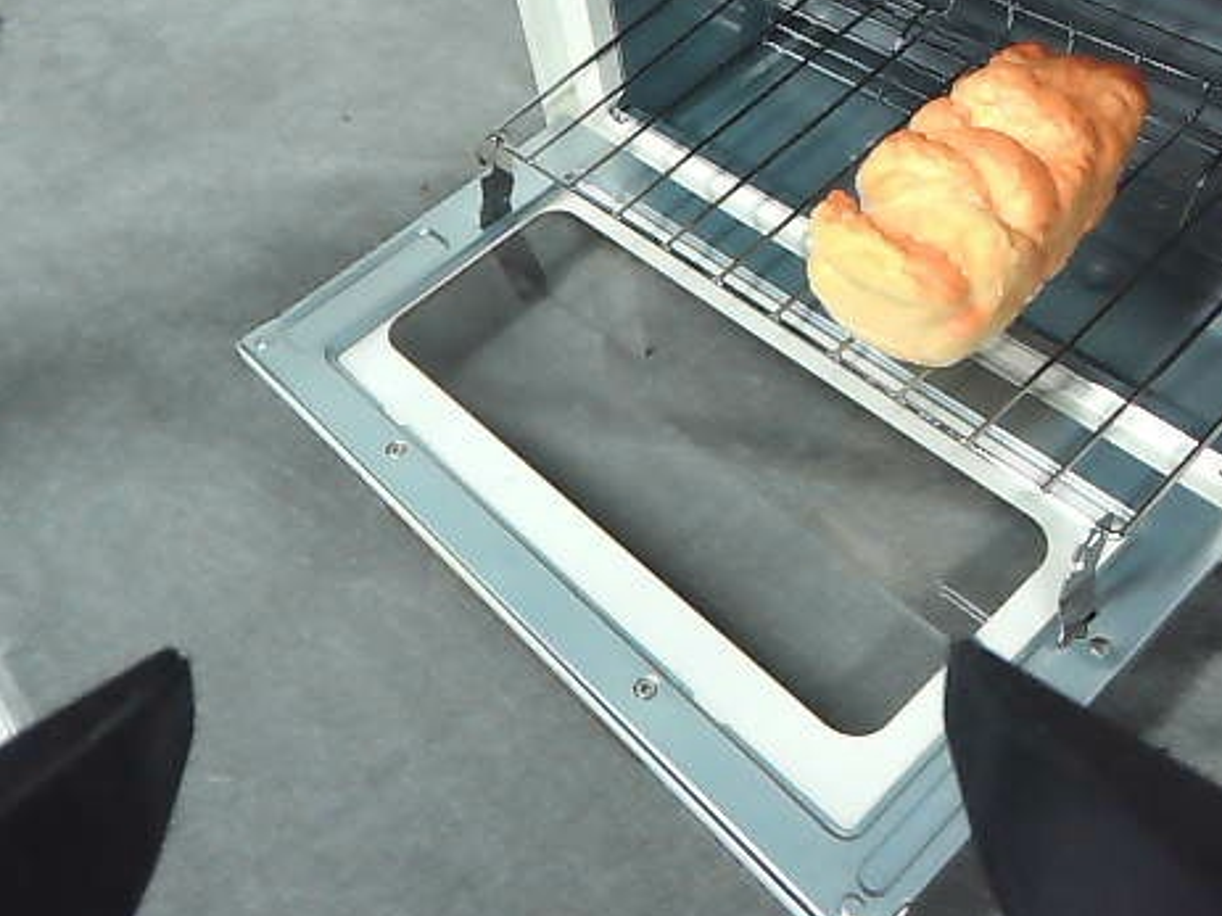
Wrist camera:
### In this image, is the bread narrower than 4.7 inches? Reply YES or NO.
YES

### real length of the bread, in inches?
4.1

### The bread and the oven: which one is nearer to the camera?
bread

